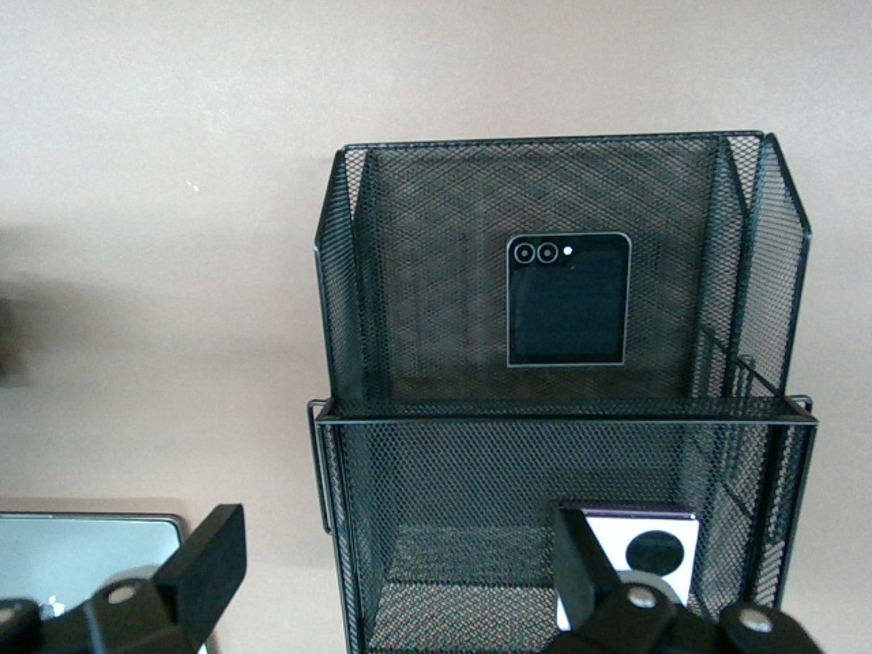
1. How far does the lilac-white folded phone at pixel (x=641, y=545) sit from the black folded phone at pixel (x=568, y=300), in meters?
0.143 m
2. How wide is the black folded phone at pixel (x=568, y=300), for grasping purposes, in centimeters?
7.0 cm
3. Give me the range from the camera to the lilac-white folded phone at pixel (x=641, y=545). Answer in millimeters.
291 mm
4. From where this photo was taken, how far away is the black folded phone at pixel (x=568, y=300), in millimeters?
311 mm
